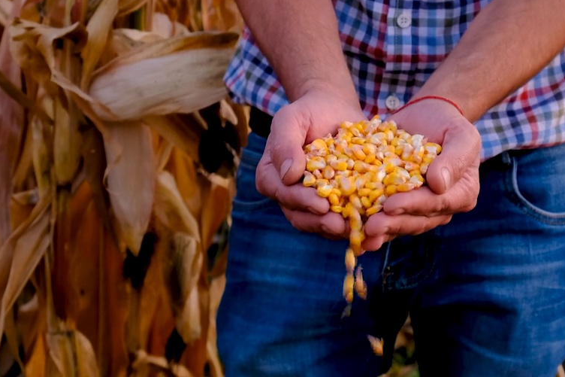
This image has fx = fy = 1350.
<question>What is the distance between the red string bracelet at x=432, y=98 and the blue jeans at x=427, y=278, measured point to point? Use centimetres. Reply in plain English.</question>
<answer>The straight-line distance between the red string bracelet at x=432, y=98 and the blue jeans at x=427, y=278 is 22 cm.</answer>
<question>Distance of the blue jeans from camera < 300 cm? True or false?</question>
<answer>True</answer>
<question>What's the distance from my viewpoint to pixel x=492, y=42? Use centimetres. Reply in plain English.</question>
<answer>Pixel x=492, y=42 is at a depth of 128 cm.</answer>
<question>In this image, which is closer: pixel x=72, y=274 or pixel x=528, y=232? Reply in plain English.</question>
<answer>Measured from the camera, the closer of pixel x=72, y=274 and pixel x=528, y=232 is pixel x=528, y=232.</answer>
